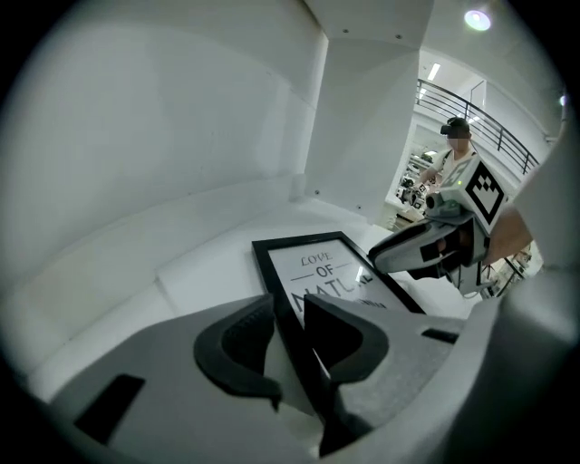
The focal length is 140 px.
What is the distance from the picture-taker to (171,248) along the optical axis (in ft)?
0.442

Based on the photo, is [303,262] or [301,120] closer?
[303,262]

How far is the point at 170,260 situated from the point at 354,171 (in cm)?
41.7

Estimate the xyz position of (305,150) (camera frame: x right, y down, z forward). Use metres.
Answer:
(0.045, -0.229, 0.359)

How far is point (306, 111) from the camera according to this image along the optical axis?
283 mm

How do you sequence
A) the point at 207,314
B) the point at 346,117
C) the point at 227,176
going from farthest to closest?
the point at 346,117, the point at 227,176, the point at 207,314

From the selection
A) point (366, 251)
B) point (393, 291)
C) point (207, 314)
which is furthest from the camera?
point (366, 251)

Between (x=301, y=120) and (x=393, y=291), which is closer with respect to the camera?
(x=393, y=291)

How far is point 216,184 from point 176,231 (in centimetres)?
8.7

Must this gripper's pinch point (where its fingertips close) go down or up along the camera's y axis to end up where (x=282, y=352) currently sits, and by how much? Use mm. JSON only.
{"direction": "down", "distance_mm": 40}

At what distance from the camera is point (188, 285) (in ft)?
0.387

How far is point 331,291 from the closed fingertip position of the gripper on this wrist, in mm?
41

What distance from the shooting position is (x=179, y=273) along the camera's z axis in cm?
12.7

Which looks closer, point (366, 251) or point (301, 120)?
point (366, 251)

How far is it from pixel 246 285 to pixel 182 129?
0.629 ft

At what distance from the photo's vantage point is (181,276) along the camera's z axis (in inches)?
4.91

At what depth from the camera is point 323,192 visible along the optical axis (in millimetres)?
395

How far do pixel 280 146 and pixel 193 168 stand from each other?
0.192 m

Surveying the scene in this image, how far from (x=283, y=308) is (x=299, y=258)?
5.7cm

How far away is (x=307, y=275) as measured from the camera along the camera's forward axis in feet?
0.458

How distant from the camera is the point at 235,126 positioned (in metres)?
0.165

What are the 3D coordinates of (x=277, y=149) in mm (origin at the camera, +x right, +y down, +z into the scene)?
(-26, -173, 267)

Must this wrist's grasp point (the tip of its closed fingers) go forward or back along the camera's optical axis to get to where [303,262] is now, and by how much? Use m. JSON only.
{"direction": "forward", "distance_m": 0.039}

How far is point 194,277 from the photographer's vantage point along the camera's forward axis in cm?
12.8

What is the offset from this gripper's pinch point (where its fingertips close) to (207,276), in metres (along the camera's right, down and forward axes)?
(-0.099, -0.002, 0.024)

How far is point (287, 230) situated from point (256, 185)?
0.325ft

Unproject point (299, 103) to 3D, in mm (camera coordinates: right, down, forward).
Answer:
(22, -295, 250)
